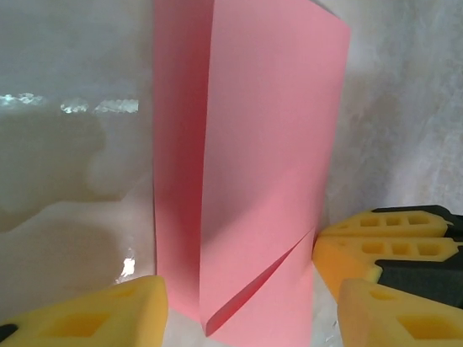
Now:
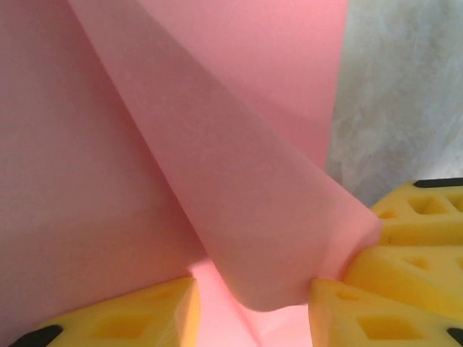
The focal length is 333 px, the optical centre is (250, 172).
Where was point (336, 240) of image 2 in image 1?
moved
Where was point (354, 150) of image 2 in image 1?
[358, 135]
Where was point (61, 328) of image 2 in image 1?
on the gripper
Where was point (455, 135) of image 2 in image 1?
[424, 136]
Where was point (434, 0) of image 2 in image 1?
[406, 38]
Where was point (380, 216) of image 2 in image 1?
moved
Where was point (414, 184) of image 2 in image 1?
moved
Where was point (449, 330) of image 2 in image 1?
on the gripper
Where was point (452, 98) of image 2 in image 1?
[421, 107]
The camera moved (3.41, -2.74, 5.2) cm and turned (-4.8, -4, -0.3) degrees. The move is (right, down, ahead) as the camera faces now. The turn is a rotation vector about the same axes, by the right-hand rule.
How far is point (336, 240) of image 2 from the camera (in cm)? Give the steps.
Match in image 1: it moved, so can't triangulate
Depth: about 8.7 cm
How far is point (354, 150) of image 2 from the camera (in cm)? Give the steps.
Match in image 1: (358, 135)
Lens distortion: small
With the camera's turn undone = (358, 135) rotated by (4.8, 4, 0.3) degrees = (386, 106)
Disparity in y = 106 - 150 = -44 px
Pixels from centre = 106 - 172 = -66 px
Depth = (focal length * move down - pixels from centre * move ahead) / disparity = (333 * (-2.74) - (-66) * 5.2) / (-44) = (-912.42 - (-343.2)) / (-44) = -569.22 / (-44) = 12.9 cm
